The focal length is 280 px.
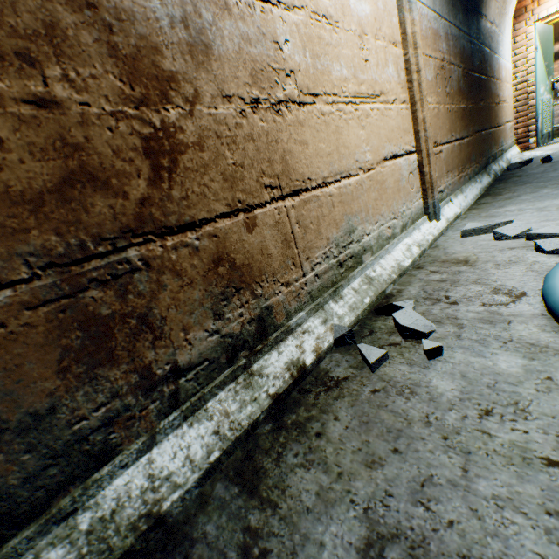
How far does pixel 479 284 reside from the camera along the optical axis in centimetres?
127

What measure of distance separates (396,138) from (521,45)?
6.02 metres

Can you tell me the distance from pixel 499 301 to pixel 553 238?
2.36 feet

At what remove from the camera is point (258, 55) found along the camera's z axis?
0.96 meters

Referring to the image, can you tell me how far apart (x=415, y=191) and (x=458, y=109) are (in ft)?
4.92

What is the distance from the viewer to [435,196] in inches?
82.4

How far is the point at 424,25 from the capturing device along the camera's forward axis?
2066 millimetres

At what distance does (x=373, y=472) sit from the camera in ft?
2.07

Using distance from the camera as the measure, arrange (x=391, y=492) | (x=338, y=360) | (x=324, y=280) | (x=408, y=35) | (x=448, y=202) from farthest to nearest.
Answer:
(x=448, y=202), (x=408, y=35), (x=324, y=280), (x=338, y=360), (x=391, y=492)

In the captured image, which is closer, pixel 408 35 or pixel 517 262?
pixel 517 262

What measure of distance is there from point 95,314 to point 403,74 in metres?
2.20

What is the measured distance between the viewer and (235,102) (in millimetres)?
892

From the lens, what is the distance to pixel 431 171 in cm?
203

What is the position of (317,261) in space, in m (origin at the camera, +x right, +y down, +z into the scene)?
(0.16, -0.08, 1.20)

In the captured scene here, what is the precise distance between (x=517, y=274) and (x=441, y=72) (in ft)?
6.76

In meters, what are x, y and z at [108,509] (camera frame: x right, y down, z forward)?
(-0.38, 0.51, 0.62)

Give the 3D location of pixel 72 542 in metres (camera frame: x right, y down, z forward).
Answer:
(-0.42, 0.54, 0.57)

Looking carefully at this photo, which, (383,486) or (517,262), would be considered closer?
(383,486)

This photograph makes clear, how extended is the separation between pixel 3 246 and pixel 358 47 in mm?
1694

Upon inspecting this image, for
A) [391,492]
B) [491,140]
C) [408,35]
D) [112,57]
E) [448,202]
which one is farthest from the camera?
[491,140]

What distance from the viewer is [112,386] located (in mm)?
656

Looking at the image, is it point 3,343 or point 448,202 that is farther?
point 448,202

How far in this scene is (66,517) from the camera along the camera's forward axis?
22.9 inches
